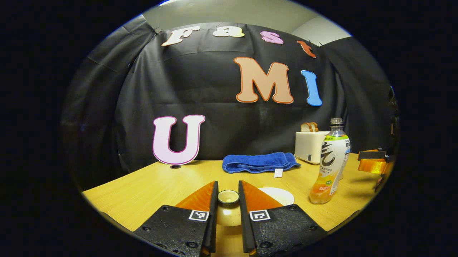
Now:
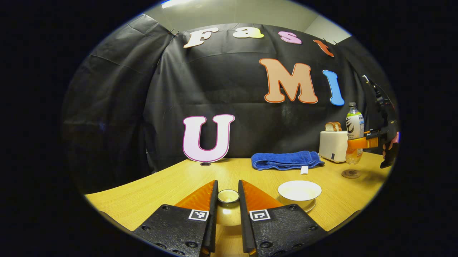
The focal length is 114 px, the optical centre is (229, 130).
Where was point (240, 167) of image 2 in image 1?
[210, 170]
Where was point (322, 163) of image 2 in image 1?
[298, 165]
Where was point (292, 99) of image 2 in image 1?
[265, 99]
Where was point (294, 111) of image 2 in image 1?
[267, 112]
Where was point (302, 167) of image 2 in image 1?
[276, 169]
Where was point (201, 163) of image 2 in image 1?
[171, 166]
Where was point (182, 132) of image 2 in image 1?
[152, 133]
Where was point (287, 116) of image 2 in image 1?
[260, 116]
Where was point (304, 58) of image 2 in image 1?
[283, 58]
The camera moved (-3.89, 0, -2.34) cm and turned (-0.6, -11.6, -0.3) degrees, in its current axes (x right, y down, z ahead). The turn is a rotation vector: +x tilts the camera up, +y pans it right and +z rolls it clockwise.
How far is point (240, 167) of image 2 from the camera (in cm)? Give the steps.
Match in image 1: (210, 170)
Lens distortion: too large to triangulate
Estimated depth ≈ 50.6 cm
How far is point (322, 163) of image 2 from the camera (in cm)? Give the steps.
Match in image 1: (298, 165)
Lens distortion: too large to triangulate
Estimated depth ≈ 36.9 cm
